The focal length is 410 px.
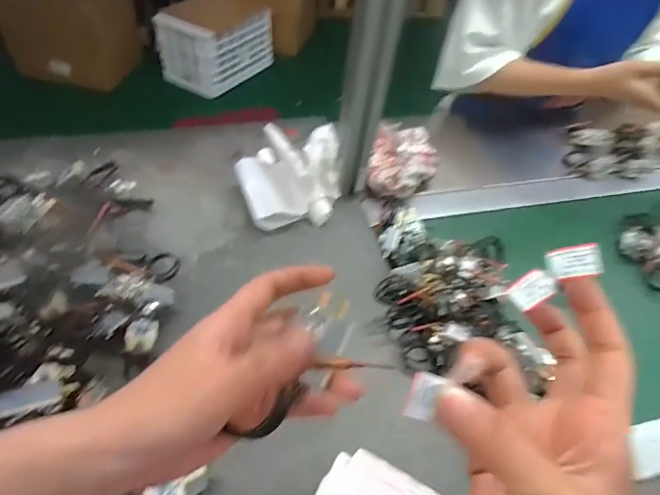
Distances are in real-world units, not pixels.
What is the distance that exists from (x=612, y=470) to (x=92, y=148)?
73.6 centimetres

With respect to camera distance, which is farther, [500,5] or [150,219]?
[500,5]

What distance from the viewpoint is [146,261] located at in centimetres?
49.3

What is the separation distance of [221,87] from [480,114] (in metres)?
1.657

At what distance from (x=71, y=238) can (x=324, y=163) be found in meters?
0.341

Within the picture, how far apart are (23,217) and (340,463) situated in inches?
15.32

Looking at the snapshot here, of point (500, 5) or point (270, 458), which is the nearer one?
point (270, 458)

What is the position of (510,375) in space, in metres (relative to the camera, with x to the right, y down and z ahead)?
(0.094, 0.066, 0.214)

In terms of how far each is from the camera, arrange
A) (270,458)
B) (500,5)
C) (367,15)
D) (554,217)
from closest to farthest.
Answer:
(270,458) < (367,15) < (500,5) < (554,217)

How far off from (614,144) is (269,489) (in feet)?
2.667

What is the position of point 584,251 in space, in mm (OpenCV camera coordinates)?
(124, 2, 201)

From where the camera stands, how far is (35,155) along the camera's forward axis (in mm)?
616

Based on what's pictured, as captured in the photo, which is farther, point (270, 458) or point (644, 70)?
point (644, 70)

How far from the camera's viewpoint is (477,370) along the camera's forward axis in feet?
0.614

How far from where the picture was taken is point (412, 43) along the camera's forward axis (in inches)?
45.38

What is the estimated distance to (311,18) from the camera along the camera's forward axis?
2.401 m

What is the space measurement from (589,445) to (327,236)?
432 millimetres

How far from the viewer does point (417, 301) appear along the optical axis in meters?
0.486

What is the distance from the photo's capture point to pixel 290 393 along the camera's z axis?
201 mm

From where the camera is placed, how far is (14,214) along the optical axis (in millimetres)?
406

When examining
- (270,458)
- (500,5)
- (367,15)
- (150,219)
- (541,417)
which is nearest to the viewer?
(541,417)

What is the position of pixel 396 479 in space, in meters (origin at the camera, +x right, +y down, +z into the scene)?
(0.054, 0.190, 0.338)

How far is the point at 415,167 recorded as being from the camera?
2.078 feet
